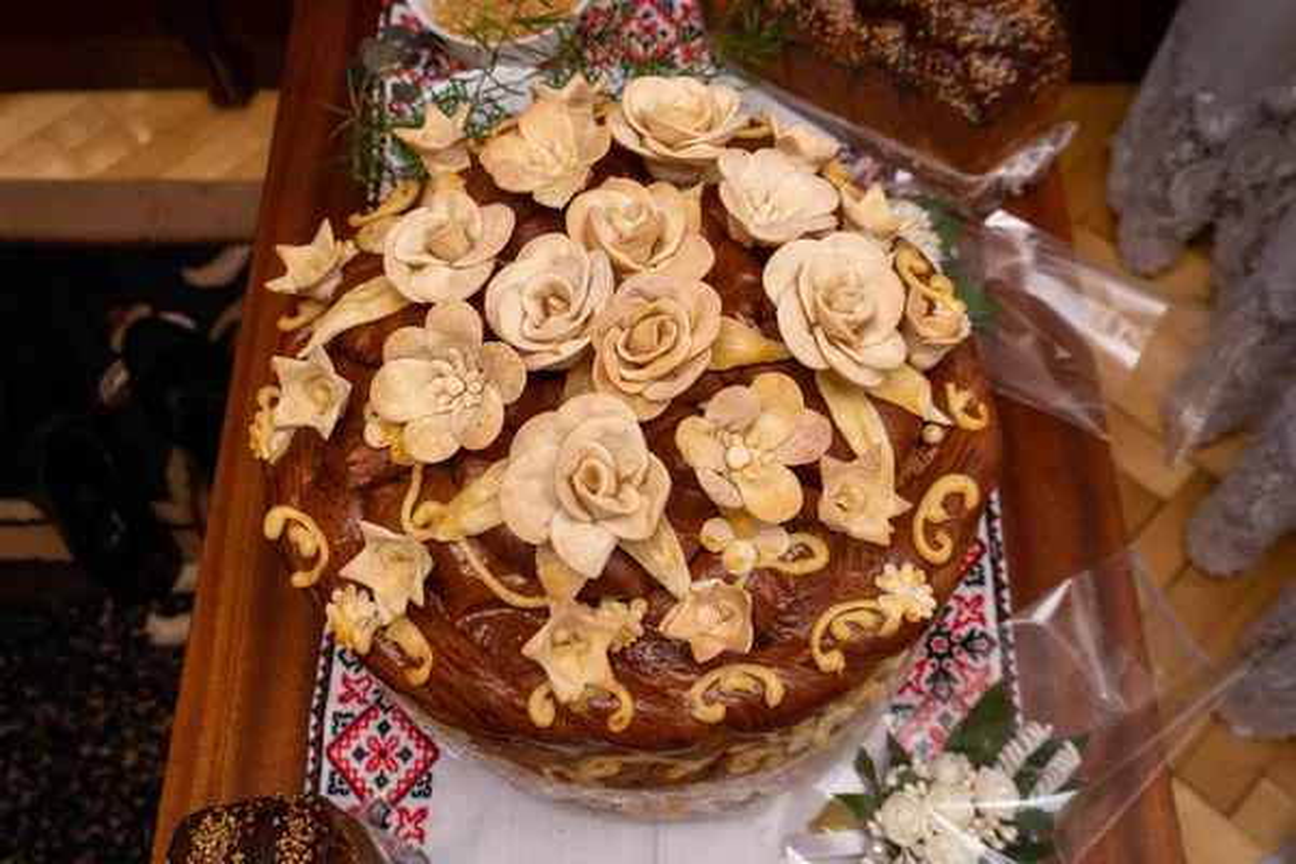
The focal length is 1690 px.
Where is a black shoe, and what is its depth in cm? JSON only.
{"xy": [104, 517], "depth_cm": 132.4}
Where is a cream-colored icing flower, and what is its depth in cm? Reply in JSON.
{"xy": [584, 482], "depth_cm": 74.8}
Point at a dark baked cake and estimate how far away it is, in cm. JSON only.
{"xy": [523, 528], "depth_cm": 75.8}
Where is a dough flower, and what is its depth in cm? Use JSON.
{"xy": [446, 385], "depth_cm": 79.5}
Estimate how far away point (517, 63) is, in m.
1.130
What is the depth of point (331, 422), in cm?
80.4
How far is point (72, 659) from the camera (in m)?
1.351
